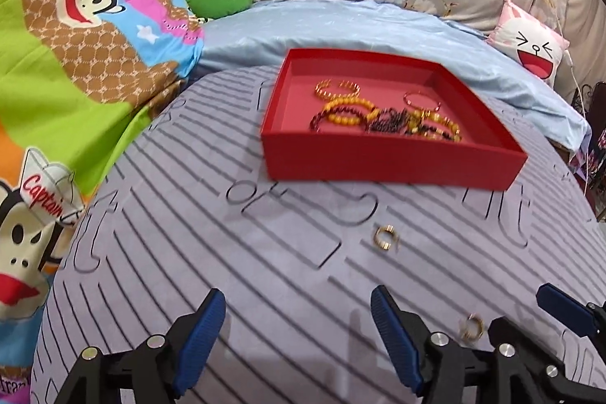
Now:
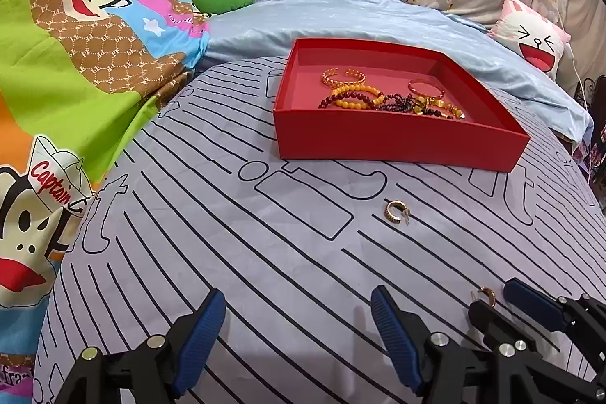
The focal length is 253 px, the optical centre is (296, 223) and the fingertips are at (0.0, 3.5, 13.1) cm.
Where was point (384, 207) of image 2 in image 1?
[373, 233]
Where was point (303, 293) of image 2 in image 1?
[288, 323]
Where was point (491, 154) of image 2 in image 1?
[487, 174]
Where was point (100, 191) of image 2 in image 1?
[91, 207]
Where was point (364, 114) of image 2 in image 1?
[356, 137]
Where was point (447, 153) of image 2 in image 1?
[441, 173]
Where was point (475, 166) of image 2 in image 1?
[470, 185]
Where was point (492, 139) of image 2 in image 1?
[489, 159]
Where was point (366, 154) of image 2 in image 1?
[358, 175]
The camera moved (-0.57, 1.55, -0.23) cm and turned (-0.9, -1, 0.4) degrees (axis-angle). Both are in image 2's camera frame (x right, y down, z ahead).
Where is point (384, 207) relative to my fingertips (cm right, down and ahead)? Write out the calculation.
Match in image 1: (373, 233)
Lens distortion: small
With the camera's turn undone = (373, 233) rotated by (0.9, 1, -0.4) degrees = (378, 229)
Disparity in y = 229 − 207 = 22 px
Pixels from centre = 229 − 223 = 6 px
Depth = (focal length × move down − pixels from centre × move ahead) ÷ disparity = (253 × 1.55 − 6 × (-0.23)) ÷ 22 = (392.15 − (-1.38)) ÷ 22 = 393.53 ÷ 22 = 17.9 cm
Right of the camera ≈ 6.5 cm
Down from the camera ≈ -1.2 cm
From the fingertips = (right, down, depth) − fingertips = (6.5, -1.2, 17.9) − (0.0, 3.5, 13.1) = (6.5, -4.7, 4.8) cm
Would closing now pinch that exact spot? no
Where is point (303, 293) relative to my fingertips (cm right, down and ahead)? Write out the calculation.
Match in image 1: (288, 323)
Lens distortion: too large to triangulate
Estimated depth ≈ 14.7 cm
Right of the camera = (x − centre x) × depth ÷ focal length = (303 − 296) × 14.7 ÷ 253 = 0.4 cm
Down from the camera = (y − centre y) × depth ÷ focal length = (293 − 223) × 14.7 ÷ 253 = 4.1 cm
From the fingertips = (right, down, depth) − fingertips = (0.4, 4.1, 14.7) − (0.0, 3.5, 13.1) = (0.4, 0.6, 1.6) cm
Would closing now pinch that exact spot? maybe
